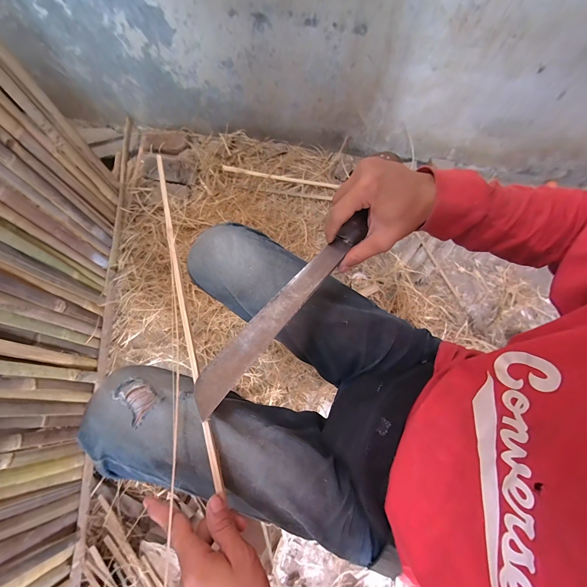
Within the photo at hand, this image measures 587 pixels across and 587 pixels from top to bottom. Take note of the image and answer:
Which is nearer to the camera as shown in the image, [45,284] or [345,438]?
[345,438]

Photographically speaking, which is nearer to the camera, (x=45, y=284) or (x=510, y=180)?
(x=45, y=284)

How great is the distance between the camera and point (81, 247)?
2.580ft

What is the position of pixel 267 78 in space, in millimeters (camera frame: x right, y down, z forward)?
(-87, -725, 955)

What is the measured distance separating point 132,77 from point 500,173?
4.662 feet

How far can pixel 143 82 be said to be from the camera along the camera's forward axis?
1051 millimetres

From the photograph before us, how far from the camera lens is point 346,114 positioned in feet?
3.268

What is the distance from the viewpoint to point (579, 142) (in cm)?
90.5

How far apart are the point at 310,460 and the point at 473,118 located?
1.087 m

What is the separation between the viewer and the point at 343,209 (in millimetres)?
313

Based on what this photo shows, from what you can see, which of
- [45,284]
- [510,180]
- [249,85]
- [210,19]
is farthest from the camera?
[510,180]

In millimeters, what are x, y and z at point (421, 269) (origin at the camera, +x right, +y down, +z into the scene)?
(420, -80, 931)

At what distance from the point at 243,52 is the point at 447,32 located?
0.592m

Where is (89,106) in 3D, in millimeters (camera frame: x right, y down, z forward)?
(-887, -814, 1230)

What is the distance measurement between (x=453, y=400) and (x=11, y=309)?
2.627ft

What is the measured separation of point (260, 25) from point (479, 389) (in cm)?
107.8

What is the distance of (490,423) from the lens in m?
0.319

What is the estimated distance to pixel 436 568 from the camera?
0.285 m

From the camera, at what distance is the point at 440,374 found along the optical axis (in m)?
0.415

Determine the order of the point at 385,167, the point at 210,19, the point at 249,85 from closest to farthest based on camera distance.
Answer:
the point at 385,167 → the point at 210,19 → the point at 249,85

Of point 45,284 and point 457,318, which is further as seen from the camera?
point 457,318

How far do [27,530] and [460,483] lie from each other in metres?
0.783

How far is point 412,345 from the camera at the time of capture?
17.78 inches
